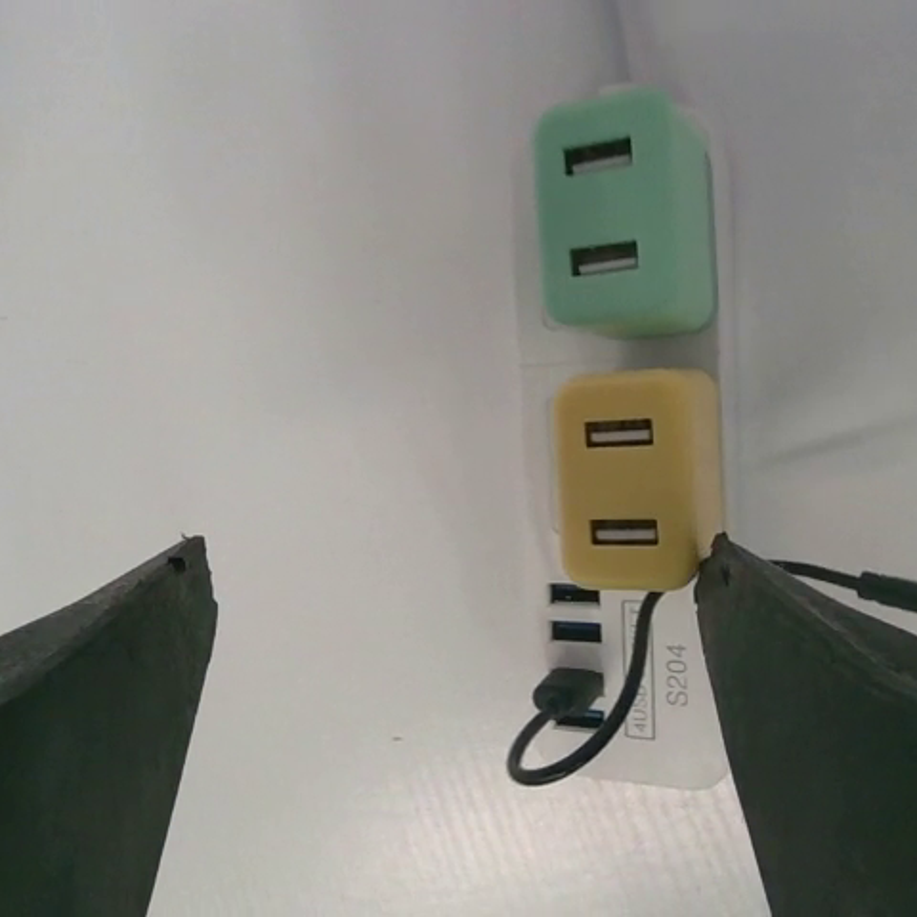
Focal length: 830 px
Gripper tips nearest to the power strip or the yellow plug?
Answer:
That would be the yellow plug.
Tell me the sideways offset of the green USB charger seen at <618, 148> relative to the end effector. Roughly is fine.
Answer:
Just about 29 mm right.
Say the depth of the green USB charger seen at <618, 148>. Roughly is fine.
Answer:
Depth: 147 mm.
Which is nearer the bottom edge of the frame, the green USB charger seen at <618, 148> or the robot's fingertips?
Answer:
The robot's fingertips are closer to the bottom edge than the green USB charger seen at <618, 148>.
